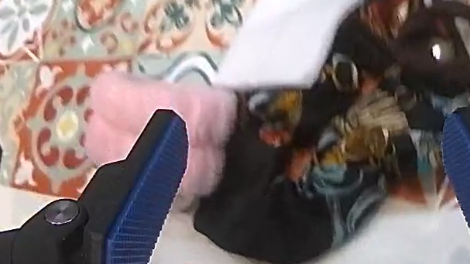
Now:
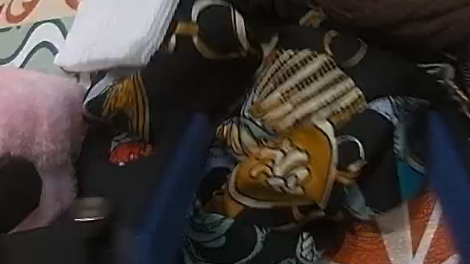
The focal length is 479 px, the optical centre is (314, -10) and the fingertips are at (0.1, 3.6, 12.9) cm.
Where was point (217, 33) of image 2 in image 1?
[344, 75]
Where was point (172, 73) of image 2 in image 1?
[319, 93]
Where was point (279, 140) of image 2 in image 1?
[366, 129]
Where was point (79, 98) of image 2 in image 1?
[244, 101]
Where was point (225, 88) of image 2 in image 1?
[342, 103]
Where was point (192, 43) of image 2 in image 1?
[332, 79]
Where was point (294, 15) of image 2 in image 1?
[382, 67]
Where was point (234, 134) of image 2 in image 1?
[342, 125]
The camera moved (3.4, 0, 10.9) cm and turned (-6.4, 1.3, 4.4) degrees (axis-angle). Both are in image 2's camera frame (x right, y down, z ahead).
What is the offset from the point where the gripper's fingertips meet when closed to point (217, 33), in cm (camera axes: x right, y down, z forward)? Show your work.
Match in image 1: (344, 75)
Lens distortion: small
Corrected for the turn = (344, 75) rotated by (6.4, -1.3, -4.4) degrees = (337, 19)
Disparity in x = 337 - 217 = 120 px
Pixels from centre = 337 - 314 = 23 px
Depth = (focal length * move right - pixels from centre * move ahead) / disparity = (479 * 3.4 - 23 * 10.9) / 120 = (1628.6 - 250.7) / 120 = 1377.9 / 120 = 11.5 cm
Right of the camera = (x - centre x) * depth / focal length = (217 - 314) * 11.5 / 479 = -2.3 cm
Down from the camera = (y - centre y) * depth / focal length = (33 - (-10)) * 11.5 / 479 = 1.0 cm
Offset = (right, down, depth) - fingertips = (-2.3, 1.0, 11.5) - (0.1, 3.6, 12.9) = (-2.4, -2.6, -1.4) cm
Between the fingers? no
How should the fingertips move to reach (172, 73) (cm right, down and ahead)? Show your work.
Match in image 1: (319, 93)
Lens distortion: small
Corrected for the turn = (319, 93) rotated by (6.4, -1.3, -4.4) degrees = (314, 38)
Disparity in x = 314 - 172 = 142 px
Pixels from centre = 314 - 314 = 0 px
Depth = (focal length * move right - pixels from centre * move ahead) / disparity = (479 * 3.4 - 0 * 10.9) / 142 = (1628.6 - 0) / 142 = 1628.6 / 142 = 11.5 cm
Right of the camera: about -3.6 cm
Down from the camera: about 2.1 cm
Offset = (right, down, depth) - fingertips = (-3.6, 2.1, 11.5) - (0.1, 3.6, 12.9) = (-3.7, -1.5, -1.4) cm
Between the fingers? no
